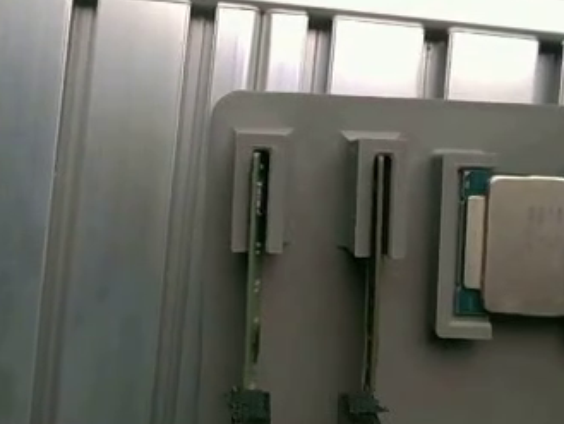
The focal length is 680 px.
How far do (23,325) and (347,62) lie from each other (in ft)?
0.456

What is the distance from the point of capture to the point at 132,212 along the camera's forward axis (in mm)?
225

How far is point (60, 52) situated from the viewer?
0.220 metres

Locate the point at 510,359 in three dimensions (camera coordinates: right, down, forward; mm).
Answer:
(75, 48, 226)

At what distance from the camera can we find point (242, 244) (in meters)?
0.199

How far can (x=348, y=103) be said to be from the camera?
8.68 inches

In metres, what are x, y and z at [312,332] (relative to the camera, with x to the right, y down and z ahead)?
(0.010, 0.038, 0.223)

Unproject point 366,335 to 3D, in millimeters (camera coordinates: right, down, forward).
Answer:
(26, 38, 212)

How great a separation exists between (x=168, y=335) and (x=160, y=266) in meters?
0.023

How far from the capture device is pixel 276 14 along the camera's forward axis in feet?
0.732

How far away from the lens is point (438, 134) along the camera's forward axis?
222 mm

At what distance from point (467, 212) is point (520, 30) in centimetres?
6.8

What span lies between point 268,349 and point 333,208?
5.0cm

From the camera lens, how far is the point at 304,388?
22.4 centimetres

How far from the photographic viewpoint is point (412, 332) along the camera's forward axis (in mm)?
224

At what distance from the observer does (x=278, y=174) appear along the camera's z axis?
7.77 inches

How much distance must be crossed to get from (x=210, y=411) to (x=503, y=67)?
0.494ft

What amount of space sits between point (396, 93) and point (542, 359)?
0.100 m
